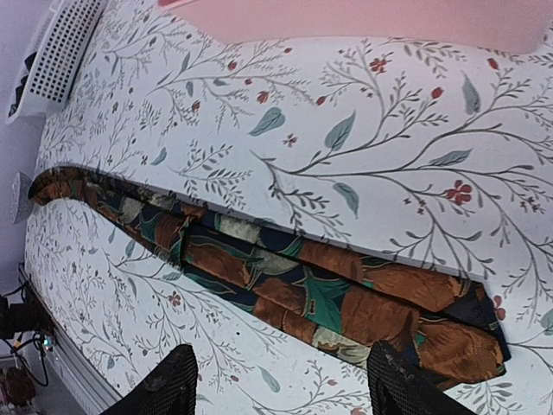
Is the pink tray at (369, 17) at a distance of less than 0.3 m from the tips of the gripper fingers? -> Yep.
